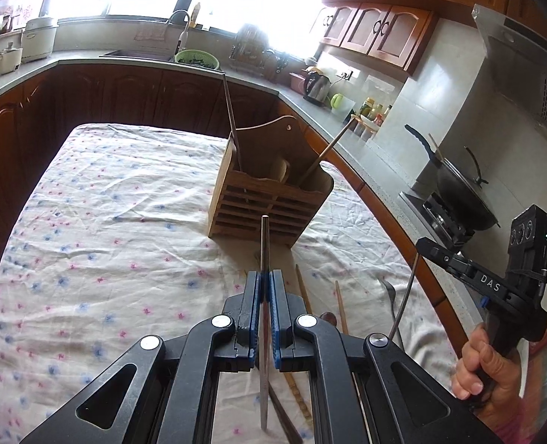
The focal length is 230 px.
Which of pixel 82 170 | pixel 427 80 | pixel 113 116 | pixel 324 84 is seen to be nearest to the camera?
pixel 82 170

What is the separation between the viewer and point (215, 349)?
0.065 meters

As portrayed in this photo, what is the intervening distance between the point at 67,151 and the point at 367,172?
0.831 metres

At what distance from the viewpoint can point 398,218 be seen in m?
0.604

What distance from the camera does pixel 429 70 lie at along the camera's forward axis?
719mm

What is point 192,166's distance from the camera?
43.6 cm

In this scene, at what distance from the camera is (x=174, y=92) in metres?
1.087

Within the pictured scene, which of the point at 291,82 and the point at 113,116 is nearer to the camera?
the point at 113,116

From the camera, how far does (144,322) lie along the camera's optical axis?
0.662 ft

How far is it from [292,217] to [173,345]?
0.285 metres

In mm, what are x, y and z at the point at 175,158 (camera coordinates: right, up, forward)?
(-198, 129, 431)

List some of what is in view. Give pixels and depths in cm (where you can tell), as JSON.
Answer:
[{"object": "wok", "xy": [461, 192]}, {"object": "cloth-covered table", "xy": [96, 234], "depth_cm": 24.2}, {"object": "thin metal rod", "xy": [406, 294]}, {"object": "wooden utensil holder", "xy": [269, 200], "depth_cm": 30.4}, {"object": "thin metal utensil handle", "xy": [264, 242], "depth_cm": 14.1}, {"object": "kettle", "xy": [316, 86], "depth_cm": 137.3}]

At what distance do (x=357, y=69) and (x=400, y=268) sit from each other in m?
1.581

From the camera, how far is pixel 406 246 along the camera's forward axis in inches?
22.55

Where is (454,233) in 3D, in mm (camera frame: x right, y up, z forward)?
(628, -44, 624)

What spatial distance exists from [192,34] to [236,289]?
1797mm

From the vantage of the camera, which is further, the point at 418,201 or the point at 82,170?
the point at 418,201

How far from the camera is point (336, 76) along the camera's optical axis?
1.593 m
